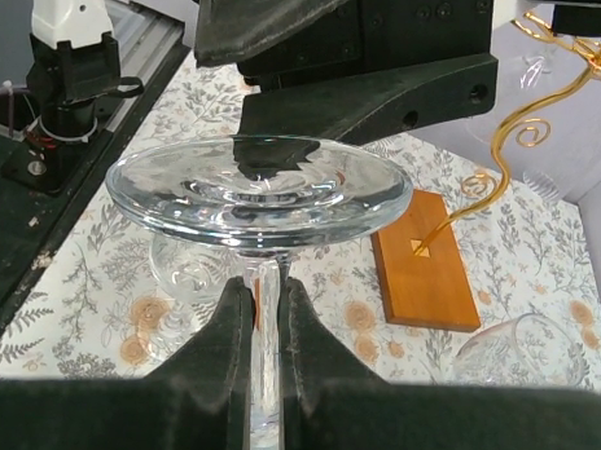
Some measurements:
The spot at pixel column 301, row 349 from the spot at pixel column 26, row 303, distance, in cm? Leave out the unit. 46.5
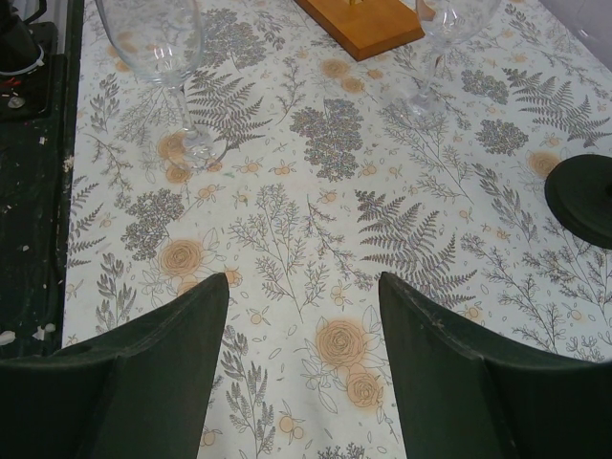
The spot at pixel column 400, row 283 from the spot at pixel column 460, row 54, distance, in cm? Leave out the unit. 51.5
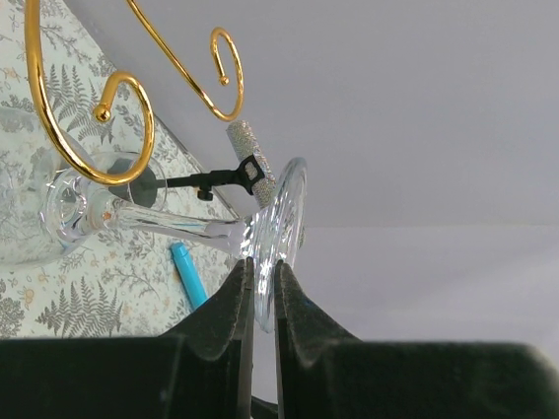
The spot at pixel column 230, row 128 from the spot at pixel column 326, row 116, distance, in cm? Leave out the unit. 20.0
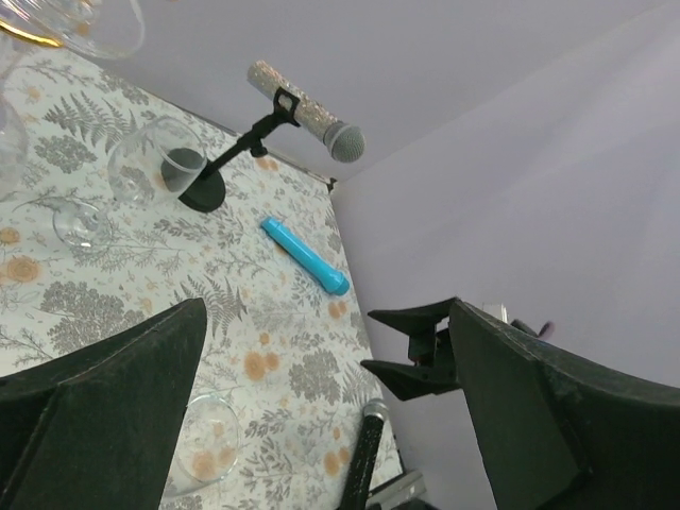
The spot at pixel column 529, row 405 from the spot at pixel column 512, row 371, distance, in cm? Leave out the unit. 1.0
